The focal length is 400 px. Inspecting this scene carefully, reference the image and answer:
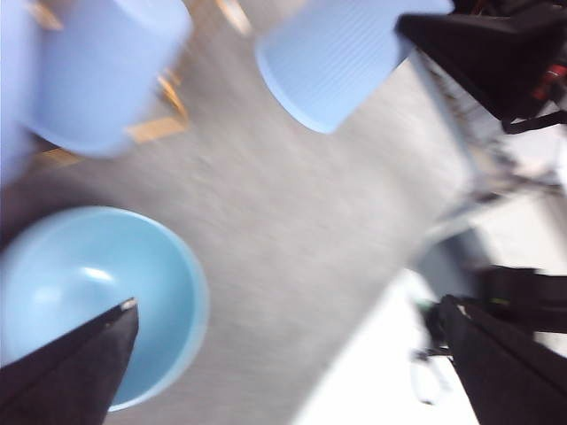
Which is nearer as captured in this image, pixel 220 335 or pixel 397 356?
pixel 220 335

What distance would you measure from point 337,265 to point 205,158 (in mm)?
202

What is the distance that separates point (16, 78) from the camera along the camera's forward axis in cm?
20.4

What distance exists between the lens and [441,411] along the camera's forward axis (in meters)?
0.527

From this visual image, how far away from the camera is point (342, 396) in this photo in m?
0.417

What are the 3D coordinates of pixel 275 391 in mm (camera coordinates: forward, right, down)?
(364, -14, 162)

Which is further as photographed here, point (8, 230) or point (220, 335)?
point (220, 335)

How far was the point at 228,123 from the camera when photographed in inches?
17.46

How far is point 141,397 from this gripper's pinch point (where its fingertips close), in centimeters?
16.0

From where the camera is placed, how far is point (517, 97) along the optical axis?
20.7cm

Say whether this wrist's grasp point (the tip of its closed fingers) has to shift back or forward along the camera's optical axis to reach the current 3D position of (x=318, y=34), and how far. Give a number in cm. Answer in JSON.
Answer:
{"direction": "forward", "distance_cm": 6.9}

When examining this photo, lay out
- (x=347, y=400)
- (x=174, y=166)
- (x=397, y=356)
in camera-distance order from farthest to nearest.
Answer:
(x=397, y=356), (x=347, y=400), (x=174, y=166)

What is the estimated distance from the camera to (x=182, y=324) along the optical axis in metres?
0.274

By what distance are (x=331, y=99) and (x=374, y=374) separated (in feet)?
1.189

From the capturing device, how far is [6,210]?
0.271 metres

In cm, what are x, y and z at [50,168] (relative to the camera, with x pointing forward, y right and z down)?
(29.9, -17.8, -3.3)

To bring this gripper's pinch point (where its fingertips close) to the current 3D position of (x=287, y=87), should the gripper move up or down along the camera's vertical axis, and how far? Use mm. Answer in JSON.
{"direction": "up", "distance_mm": 93}

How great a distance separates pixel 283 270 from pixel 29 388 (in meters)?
0.349

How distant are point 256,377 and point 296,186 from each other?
22.3 centimetres

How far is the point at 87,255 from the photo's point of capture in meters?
0.273

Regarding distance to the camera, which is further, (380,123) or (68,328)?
(380,123)

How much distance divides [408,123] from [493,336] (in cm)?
73.7

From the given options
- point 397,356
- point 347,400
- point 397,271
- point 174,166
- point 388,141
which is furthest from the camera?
point 388,141

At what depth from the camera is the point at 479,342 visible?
0.097 meters

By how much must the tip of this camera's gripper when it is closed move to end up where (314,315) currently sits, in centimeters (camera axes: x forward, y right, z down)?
(30.9, 2.6, 8.1)

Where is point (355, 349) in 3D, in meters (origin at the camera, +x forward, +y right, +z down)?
(0.456, 0.074, 0.154)

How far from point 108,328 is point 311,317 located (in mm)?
340
